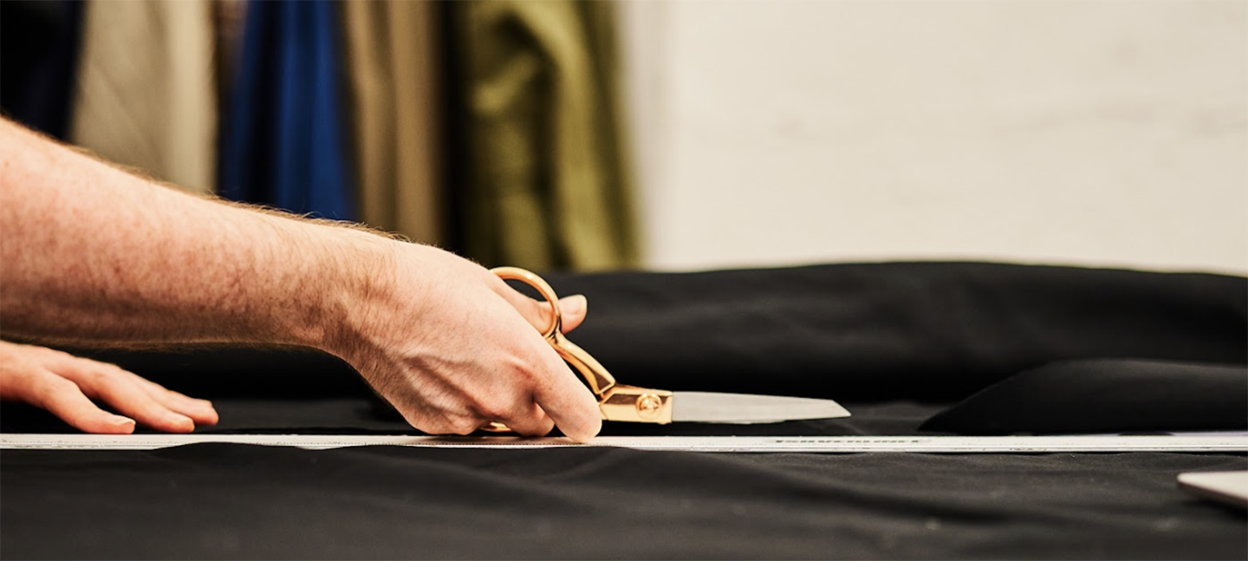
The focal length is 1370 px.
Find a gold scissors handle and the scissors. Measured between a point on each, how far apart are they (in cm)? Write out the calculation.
Gold scissors handle: at (590, 368), depth ≈ 64.9 cm
Scissors: at (663, 400), depth ≈ 64.2 cm
Difference in the image plane ≈ 3.7 cm
Depth difference = 64.9 - 64.2 = 0.7 cm
Distance = √(difference in the image plane² + depth difference²) = √(3.7² + 0.7²) = 3.8 cm
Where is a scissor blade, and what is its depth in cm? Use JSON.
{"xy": [749, 407], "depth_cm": 67.6}
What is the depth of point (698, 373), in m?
0.77
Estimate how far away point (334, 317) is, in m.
0.60
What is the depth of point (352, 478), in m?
0.51
